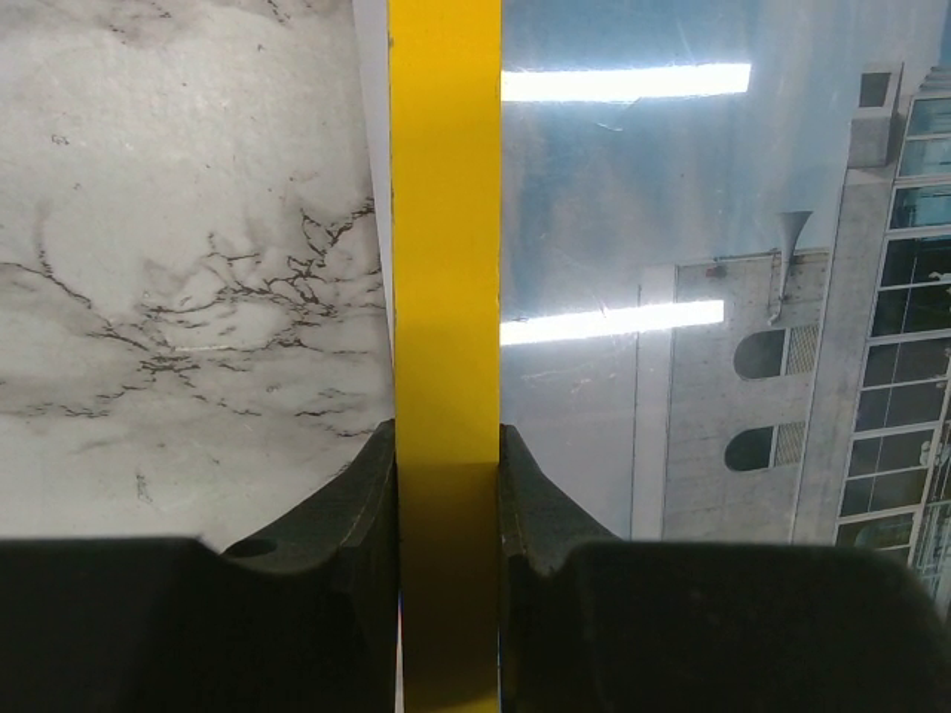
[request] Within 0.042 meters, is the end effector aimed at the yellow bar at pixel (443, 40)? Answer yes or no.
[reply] no
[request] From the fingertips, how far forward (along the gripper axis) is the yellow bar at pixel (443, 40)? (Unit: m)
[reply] 0.022 meters
